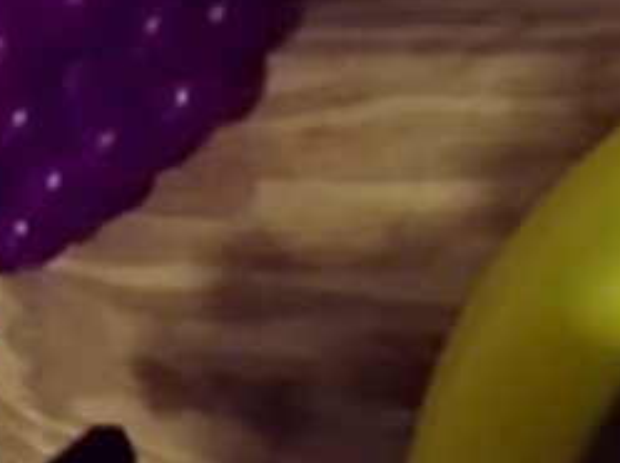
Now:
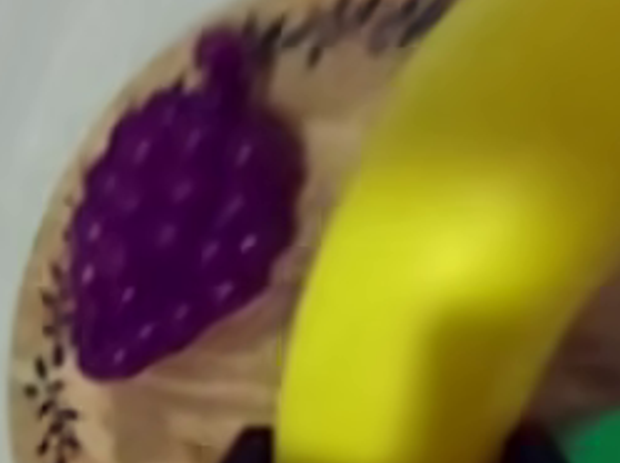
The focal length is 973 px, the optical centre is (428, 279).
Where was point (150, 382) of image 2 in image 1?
[76, 271]
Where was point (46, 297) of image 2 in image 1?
out of view
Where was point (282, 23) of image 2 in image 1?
out of view
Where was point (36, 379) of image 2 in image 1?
out of view
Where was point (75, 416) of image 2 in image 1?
out of view
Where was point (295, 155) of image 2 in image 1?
out of view
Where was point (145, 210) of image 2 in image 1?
out of view
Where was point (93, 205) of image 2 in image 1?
out of view
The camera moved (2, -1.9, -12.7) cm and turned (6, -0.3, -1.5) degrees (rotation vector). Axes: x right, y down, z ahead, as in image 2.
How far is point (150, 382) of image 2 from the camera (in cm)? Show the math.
Match in image 1: (76, 271)
Lens distortion: too large to triangulate
Depth ≈ 34.1 cm
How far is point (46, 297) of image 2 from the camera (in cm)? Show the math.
Match in image 1: out of view, so can't triangulate
Depth ≈ 34.4 cm
